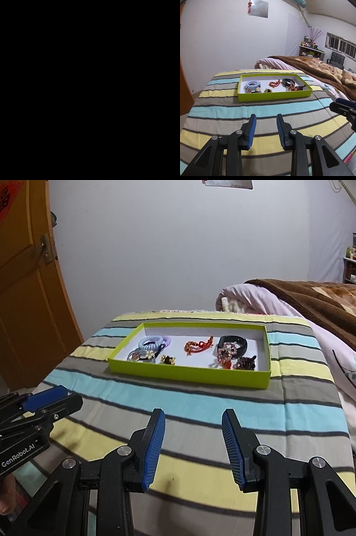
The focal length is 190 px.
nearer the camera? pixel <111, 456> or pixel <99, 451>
Pixel <111, 456>.
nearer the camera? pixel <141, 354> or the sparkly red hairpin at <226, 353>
The sparkly red hairpin at <226, 353>.
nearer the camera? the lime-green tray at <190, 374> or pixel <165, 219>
The lime-green tray at <190, 374>.
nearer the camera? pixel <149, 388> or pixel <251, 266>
Pixel <149, 388>.
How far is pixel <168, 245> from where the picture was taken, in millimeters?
1183 millimetres.
